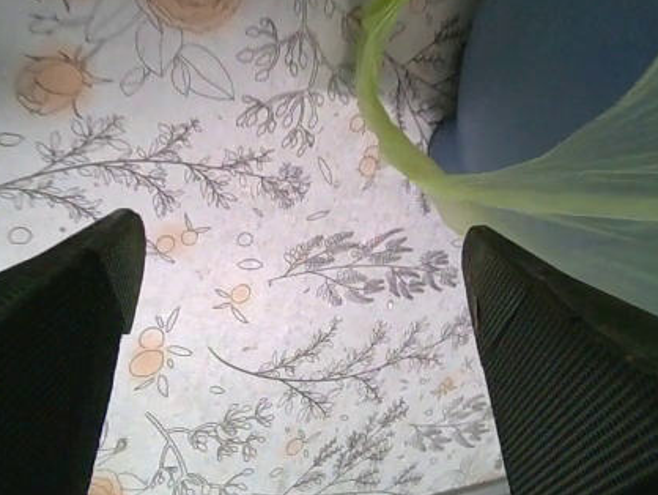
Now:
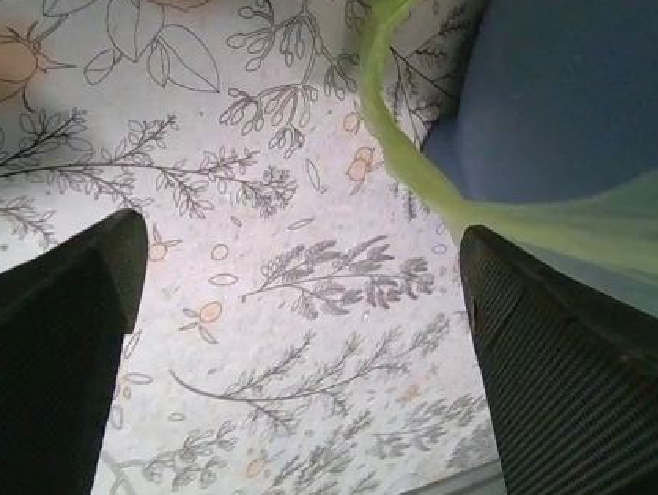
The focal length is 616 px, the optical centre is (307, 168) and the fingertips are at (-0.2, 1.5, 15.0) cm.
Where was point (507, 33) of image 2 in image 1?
[490, 36]
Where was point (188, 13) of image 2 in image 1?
[202, 34]
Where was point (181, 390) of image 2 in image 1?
[219, 364]
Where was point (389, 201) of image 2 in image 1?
[402, 196]
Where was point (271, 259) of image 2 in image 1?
[293, 247]
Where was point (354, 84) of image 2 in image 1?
[355, 89]
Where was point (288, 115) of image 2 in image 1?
[298, 118]
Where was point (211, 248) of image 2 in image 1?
[237, 235]
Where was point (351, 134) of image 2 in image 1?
[358, 134]
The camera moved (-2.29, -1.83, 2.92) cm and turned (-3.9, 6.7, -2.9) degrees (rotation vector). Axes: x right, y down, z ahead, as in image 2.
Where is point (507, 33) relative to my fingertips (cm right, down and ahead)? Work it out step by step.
In image 1: (490, 36)
Lens distortion: small
Corrected for the turn = (490, 36) rotated by (3.9, -6.7, 2.9) degrees = (424, 3)
Disparity in x = 424 - 507 = -83 px
Pixels from centre = 424 - 307 = 117 px
Depth = (focal length × move right - pixels from centre × move ahead) / disparity = (616 × (-2.29) - 117 × 2.92) / (-83) = (-1410.64 - 341.64) / (-83) = -1752.28 / (-83) = 21.1 cm
Right of the camera = (x - centre x) × depth / focal length = (507 - 307) × 21.1 / 616 = 6.9 cm
Down from the camera = (y - centre y) × depth / focal length = (33 - 168) × 21.1 / 616 = -4.6 cm
Offset = (right, down, depth) - fingertips = (6.9, -4.6, 21.1) - (-0.2, 1.5, 15.0) = (7.1, -6.1, 6.1) cm
Would closing now pinch that exact spot? no
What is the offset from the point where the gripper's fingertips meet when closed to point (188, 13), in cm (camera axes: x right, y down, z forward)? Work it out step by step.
In image 1: (202, 34)
Lens distortion: small
Corrected for the turn = (202, 34) rotated by (3.9, -6.7, 2.9) degrees = (132, -22)
Disparity in x = 132 - 188 = -56 px
Pixels from centre = 132 - 307 = -175 px
Depth = (focal length × move right - pixels from centre × move ahead) / disparity = (616 × (-2.29) - (-175) × 2.92) / (-56) = (-1410.64 - (-511)) / (-56) = -899.64 / (-56) = 16.1 cm
Right of the camera = (x - centre x) × depth / focal length = (188 - 307) × 16.1 / 616 = -3.1 cm
Down from the camera = (y - centre y) × depth / focal length = (13 - 168) × 16.1 / 616 = -4.1 cm
Offset = (right, down, depth) - fingertips = (-3.1, -4.1, 16.1) - (-0.2, 1.5, 15.0) = (-2.9, -5.6, 1.1) cm
Would closing now pinch that exact spot? no
